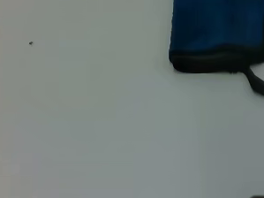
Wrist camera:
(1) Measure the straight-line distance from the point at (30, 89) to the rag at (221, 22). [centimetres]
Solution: 21.2
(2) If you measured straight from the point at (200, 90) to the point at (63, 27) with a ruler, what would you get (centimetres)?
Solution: 17.3
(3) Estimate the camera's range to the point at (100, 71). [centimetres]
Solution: 57.2
